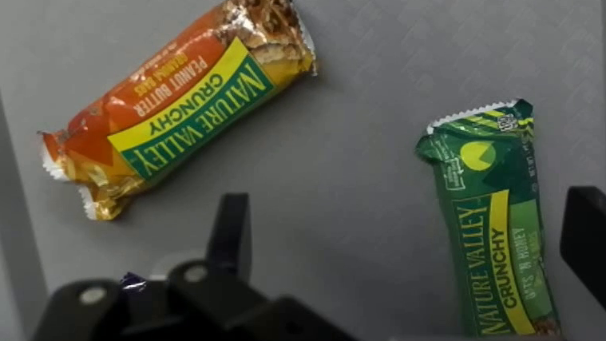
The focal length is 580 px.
(1) How far away does point (107, 159) sit from the point where this was shot?
Solution: Roughly 235 millimeters from the viewpoint.
(2) How far from point (119, 224) is point (586, 32)?
Solution: Straight line: 226 millimeters.
(3) Find the distance between point (548, 226) and point (26, 2).
Solution: I'd say 254 millimeters.
(4) the depth at point (586, 32)?
Solution: Maybe 255 millimeters.
(5) distance from camera to point (548, 226)?
Solution: Depth: 275 millimeters.
